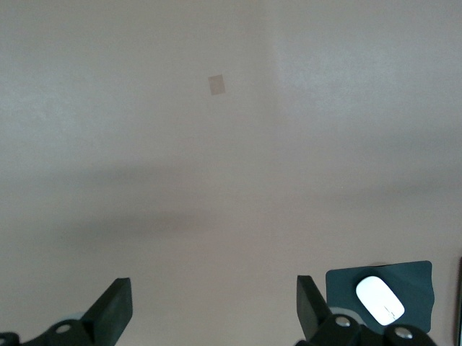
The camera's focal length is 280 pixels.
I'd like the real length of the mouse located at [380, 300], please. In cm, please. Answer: 10.0 cm
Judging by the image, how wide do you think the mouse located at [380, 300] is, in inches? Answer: 2.2 in
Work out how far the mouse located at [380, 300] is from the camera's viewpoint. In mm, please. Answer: 519 mm
